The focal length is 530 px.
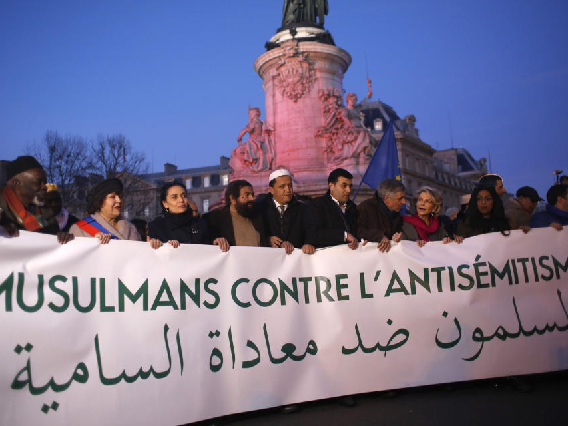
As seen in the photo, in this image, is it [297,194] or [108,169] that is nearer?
[297,194]

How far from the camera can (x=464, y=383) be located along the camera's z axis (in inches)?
206

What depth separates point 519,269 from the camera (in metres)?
5.36

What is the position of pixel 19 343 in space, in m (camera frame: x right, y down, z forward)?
(-1.73, 0.85, 3.48)

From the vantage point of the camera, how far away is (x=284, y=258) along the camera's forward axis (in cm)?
476

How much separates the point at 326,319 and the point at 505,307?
182cm

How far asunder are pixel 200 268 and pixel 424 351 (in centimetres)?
217

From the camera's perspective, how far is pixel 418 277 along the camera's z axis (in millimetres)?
5069

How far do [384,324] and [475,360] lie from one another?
927mm

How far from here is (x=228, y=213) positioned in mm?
5437

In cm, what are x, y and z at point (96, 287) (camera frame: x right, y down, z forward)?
(-137, 54, 390)

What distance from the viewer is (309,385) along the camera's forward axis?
447cm

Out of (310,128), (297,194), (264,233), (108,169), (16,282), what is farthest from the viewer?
(108,169)

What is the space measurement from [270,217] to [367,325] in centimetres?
151

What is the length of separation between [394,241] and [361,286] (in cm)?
60

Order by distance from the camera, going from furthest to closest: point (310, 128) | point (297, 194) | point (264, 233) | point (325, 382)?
point (310, 128) → point (297, 194) → point (264, 233) → point (325, 382)

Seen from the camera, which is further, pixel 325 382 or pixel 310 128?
pixel 310 128

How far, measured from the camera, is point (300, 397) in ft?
14.5

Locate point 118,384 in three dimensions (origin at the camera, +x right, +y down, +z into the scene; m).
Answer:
(-1.16, 1.20, 3.74)

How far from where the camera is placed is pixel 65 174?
31194 mm

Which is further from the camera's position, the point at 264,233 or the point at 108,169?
the point at 108,169

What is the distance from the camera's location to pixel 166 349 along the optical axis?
157 inches

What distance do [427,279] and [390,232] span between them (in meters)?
0.66
